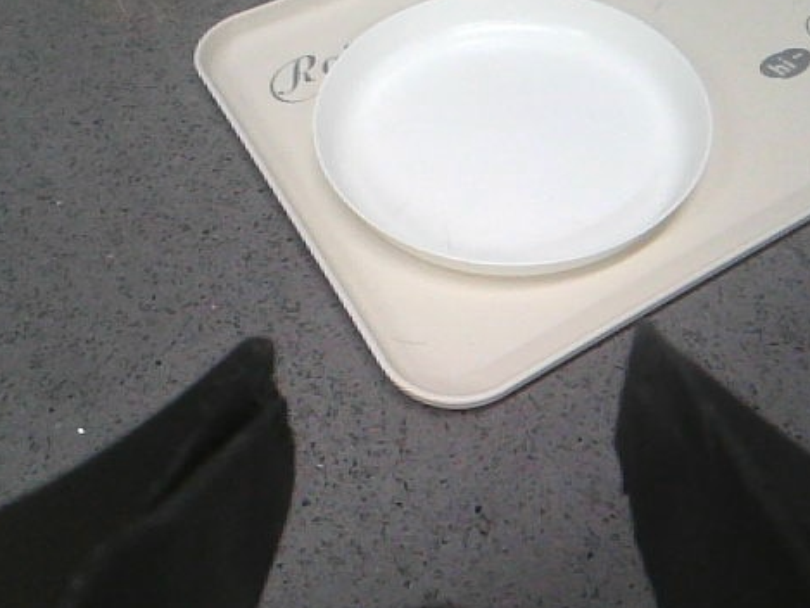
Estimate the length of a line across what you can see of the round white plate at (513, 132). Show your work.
Physical size ≈ 18.0 cm
Edge pixels: (315, 131), (710, 131)
Size in pixels = 710 - 315 = 395 px
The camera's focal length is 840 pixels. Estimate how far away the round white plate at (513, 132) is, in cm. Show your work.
Depth = focal length · physical size / size in pixels = 840 · 18.0 / 395 = 38.3 cm
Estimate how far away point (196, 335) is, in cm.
34.0
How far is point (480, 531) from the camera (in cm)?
28.6
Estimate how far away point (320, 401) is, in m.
0.319
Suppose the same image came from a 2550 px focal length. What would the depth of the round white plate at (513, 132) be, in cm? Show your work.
Depth = focal length · physical size / size in pixels = 2550 · 18.0 / 395 = 116.2 cm
